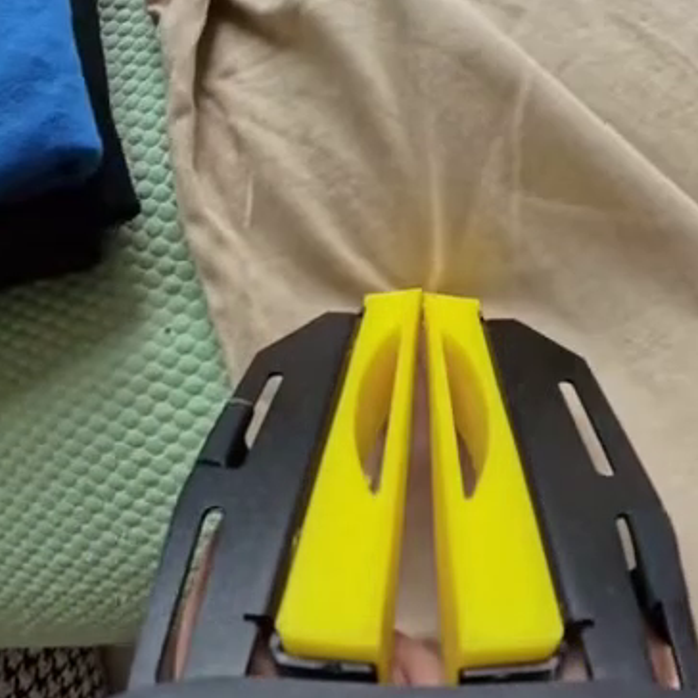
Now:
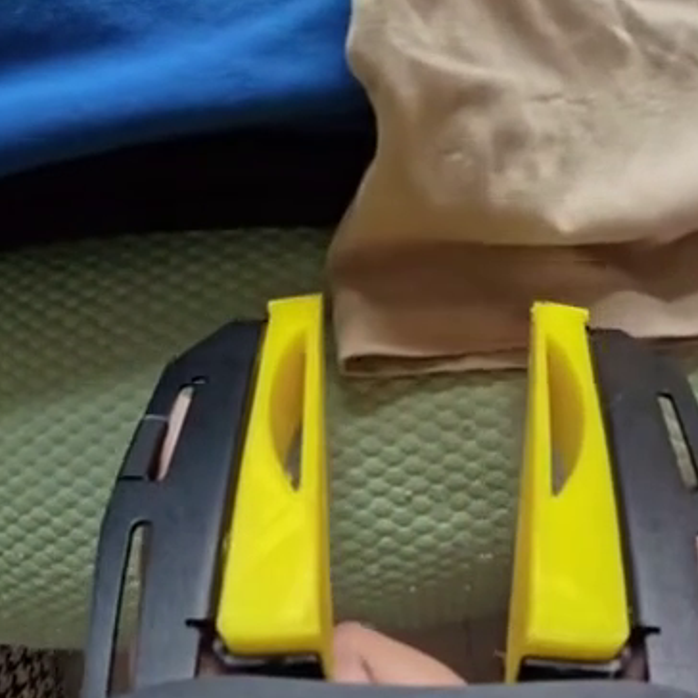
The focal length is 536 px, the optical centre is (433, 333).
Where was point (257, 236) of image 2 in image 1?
[29, 290]
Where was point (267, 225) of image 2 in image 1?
[32, 278]
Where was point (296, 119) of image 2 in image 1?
out of view
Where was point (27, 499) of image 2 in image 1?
out of view
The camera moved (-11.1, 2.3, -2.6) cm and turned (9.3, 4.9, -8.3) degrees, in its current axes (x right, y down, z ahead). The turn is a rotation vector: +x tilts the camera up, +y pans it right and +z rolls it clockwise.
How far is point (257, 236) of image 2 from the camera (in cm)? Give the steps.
Match in image 1: (29, 290)
Lens distortion: too large to triangulate
Depth by eye ≈ 19.6 cm
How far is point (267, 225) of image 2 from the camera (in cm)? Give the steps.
Match in image 1: (32, 278)
Lens distortion: too large to triangulate
Depth by eye ≈ 19.5 cm
